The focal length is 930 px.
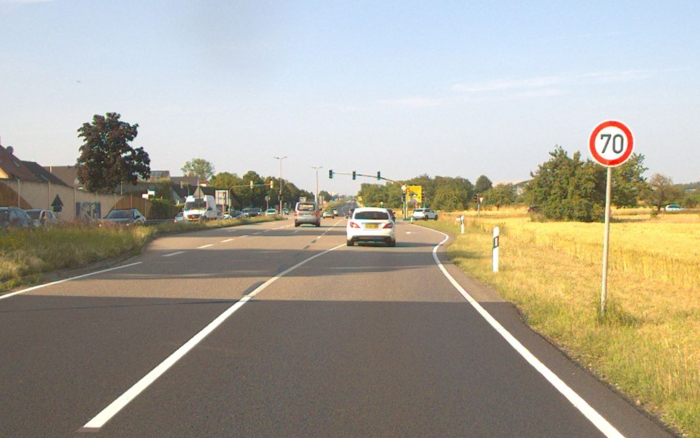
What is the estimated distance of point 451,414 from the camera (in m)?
6.94

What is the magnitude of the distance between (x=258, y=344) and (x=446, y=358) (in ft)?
7.16

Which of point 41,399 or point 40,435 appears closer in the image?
point 40,435

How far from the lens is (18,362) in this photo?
356 inches

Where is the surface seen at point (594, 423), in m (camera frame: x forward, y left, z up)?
(6.74, -1.78, -1.42)

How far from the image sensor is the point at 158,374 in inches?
333

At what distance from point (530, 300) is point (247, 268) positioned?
10.0 m

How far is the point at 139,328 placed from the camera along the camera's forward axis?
37.7 ft

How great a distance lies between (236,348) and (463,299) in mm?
6136

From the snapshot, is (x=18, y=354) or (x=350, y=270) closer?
(x=18, y=354)

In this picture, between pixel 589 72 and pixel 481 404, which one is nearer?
pixel 481 404

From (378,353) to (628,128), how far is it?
4.77 m

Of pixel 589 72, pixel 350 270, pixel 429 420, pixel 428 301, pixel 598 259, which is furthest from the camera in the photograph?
pixel 598 259

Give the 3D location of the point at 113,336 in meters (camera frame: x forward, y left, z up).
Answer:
(10.84, 2.71, -1.28)

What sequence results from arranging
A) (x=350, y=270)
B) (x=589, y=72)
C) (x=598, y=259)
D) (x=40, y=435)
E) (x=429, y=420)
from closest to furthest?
1. (x=40, y=435)
2. (x=429, y=420)
3. (x=589, y=72)
4. (x=350, y=270)
5. (x=598, y=259)

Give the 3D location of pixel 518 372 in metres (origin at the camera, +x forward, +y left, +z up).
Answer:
(8.68, -1.57, -1.37)

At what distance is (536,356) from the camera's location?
954cm

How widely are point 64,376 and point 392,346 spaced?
353cm

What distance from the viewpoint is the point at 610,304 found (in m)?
14.2

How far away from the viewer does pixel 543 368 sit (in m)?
8.95

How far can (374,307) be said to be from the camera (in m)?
14.3

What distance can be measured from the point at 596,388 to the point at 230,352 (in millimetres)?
3854

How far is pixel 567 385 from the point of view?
317 inches
